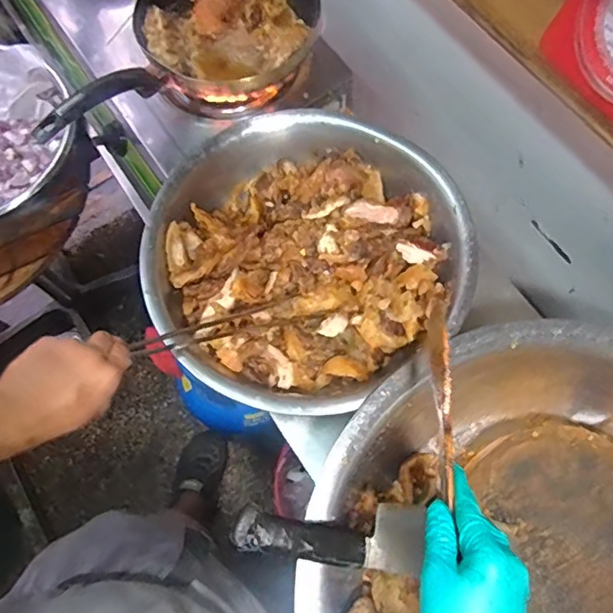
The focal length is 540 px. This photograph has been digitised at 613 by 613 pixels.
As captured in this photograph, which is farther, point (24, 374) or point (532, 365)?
point (532, 365)

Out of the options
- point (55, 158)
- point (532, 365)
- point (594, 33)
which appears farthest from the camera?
point (55, 158)

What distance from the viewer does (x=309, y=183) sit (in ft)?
2.55

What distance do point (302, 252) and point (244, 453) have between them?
955 millimetres

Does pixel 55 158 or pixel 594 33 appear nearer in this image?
pixel 594 33

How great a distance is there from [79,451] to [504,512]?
1284 mm

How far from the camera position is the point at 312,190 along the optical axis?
2.551 feet

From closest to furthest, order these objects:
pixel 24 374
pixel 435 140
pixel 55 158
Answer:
pixel 24 374 < pixel 55 158 < pixel 435 140

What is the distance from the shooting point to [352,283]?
716mm

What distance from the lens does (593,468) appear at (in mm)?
647

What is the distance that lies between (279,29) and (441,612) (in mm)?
753

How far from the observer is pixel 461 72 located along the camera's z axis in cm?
102.2

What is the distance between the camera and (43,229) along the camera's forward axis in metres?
1.00

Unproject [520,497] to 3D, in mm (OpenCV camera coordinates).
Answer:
(252, 225, 639)

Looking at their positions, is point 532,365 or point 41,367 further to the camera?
point 532,365

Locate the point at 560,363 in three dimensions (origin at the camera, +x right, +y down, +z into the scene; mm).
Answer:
(316, 71, 673)

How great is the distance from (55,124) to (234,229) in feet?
0.83

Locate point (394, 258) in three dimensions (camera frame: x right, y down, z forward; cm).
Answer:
(11.5, -6.4, 71.2)

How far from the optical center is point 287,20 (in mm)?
795

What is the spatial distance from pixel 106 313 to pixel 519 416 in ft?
4.43

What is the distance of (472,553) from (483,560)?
0.01m

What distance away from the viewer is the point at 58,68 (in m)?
0.98

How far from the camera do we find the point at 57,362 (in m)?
0.49
